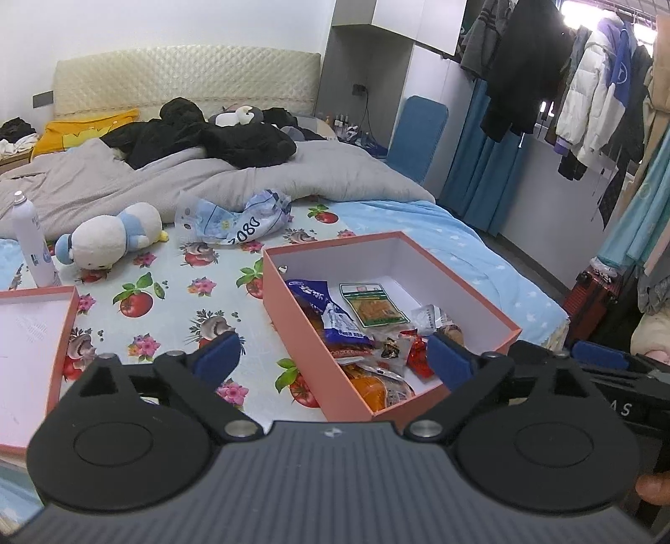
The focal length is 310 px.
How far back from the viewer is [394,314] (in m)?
0.582

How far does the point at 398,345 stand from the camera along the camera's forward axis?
0.485m

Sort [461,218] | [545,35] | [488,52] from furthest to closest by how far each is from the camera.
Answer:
[461,218]
[488,52]
[545,35]

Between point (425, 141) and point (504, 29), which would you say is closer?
point (504, 29)

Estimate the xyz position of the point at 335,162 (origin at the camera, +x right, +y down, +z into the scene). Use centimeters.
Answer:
(0.3, -35.9, 109.0)

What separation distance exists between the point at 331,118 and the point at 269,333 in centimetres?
203.2

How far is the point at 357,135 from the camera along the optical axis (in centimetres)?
212.0

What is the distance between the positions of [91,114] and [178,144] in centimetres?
117.9

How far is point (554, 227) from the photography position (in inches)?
75.12

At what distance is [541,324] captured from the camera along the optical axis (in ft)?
2.182

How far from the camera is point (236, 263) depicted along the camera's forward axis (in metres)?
0.660

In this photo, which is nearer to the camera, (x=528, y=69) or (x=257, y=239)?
(x=257, y=239)

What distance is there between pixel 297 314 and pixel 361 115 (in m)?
2.146

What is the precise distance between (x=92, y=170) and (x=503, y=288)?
1317mm

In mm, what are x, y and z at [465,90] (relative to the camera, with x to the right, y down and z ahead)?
(1025, -1356, 2035)

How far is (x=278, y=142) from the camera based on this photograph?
1049 mm

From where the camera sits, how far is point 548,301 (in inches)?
29.86

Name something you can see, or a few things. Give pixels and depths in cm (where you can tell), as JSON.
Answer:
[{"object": "plush toy", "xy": [109, 234], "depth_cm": 50.8}, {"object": "red suitcase", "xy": [595, 293], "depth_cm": 123.3}, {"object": "open pink box", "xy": [293, 310], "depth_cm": 42.8}, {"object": "pink lid", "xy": [25, 347]}, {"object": "white spray bottle", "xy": [32, 239]}, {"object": "green-edged packet", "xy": [373, 306], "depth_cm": 60.8}]
